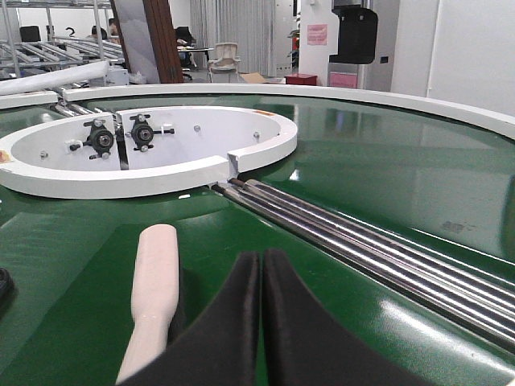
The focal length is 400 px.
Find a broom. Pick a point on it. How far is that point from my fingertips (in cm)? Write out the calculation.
Where the fingertips would meet: pixel (258, 279), depth ≈ 12.0 cm
Broom: pixel (154, 281), depth ≈ 32.2 cm
Forward = object depth - fingertip depth = 32.2 - 12.0 = 20.2 cm
Right of the fingertips ≈ -8.4 cm
Down from the fingertips ≈ 5.2 cm
Total distance = sqrt(forward^2 + right^2 + down^2) = sqrt(20.2^2 + (-8.4)^2 + 5.2^2) = 22.5 cm
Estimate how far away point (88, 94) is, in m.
1.537
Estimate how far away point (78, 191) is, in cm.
61.4
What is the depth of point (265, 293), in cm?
9.9
